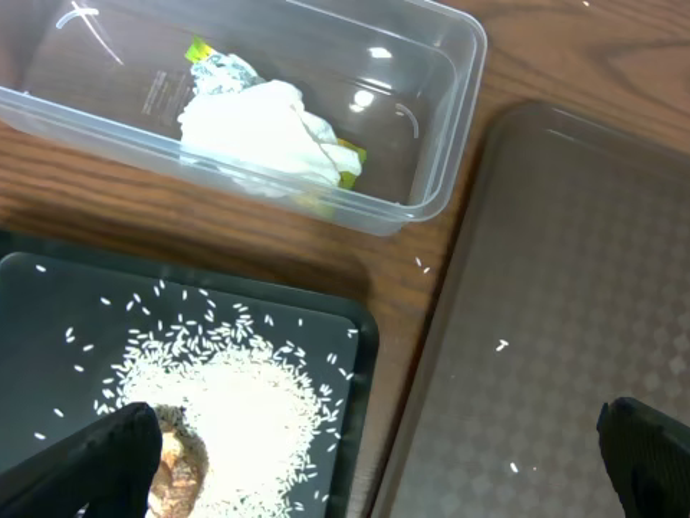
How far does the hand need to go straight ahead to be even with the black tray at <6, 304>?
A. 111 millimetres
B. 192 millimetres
B
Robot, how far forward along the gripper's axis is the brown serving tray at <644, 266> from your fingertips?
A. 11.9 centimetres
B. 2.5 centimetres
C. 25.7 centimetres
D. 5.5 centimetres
C
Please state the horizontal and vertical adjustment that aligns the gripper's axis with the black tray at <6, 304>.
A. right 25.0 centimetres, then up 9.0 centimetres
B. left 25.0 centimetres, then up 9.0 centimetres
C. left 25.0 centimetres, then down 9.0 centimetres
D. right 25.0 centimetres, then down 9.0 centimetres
C
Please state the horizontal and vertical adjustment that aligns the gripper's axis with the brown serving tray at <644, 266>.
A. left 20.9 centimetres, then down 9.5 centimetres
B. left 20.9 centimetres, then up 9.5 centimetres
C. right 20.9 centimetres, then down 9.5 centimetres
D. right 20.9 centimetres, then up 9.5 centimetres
C
